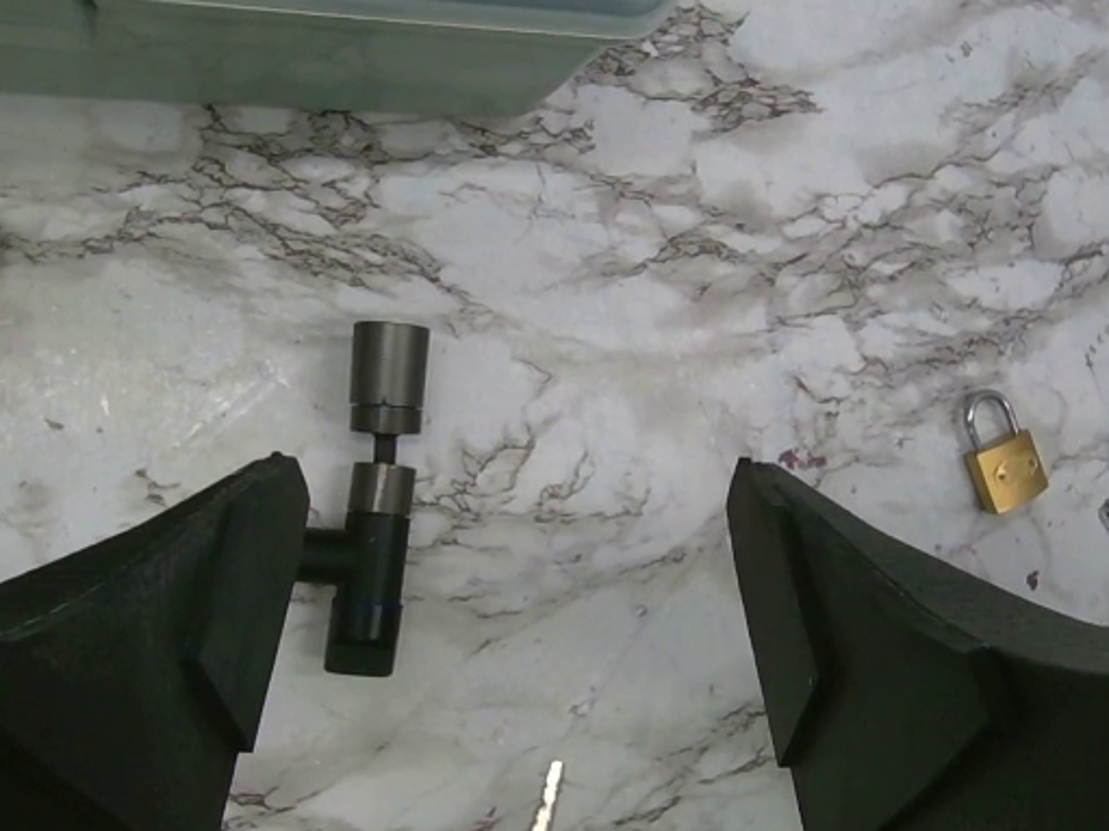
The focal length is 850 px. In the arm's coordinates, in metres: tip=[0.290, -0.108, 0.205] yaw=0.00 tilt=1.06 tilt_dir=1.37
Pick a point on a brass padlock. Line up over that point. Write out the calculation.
Brass padlock: at (1008, 469)
Spot straight below the gripper: (385, 492)
Gap right in the image ≈ 0.299 m
Gap up in the image ≈ 0.010 m
Image right, in the arm's axes = (cos(yaw), sin(yaw)) = (cos(0.00), sin(0.00)) = (1.000, 0.000)
Image up, in the arm's axes = (-sin(yaw), cos(yaw)) = (0.000, 1.000)
Move = gap right · image right + gap up · image up = 0.299 · (1.000, 0.000) + 0.010 · (0.000, 1.000) = (0.299, 0.010) m
Goal = tip + move = (0.290, -0.108) + (0.299, 0.010) = (0.589, -0.098) m
Distance to move = √(0.299² + 0.010²) = 0.299 m
Lined up already (within 0.02 m)? 0.299 ≥ 0.02, so no
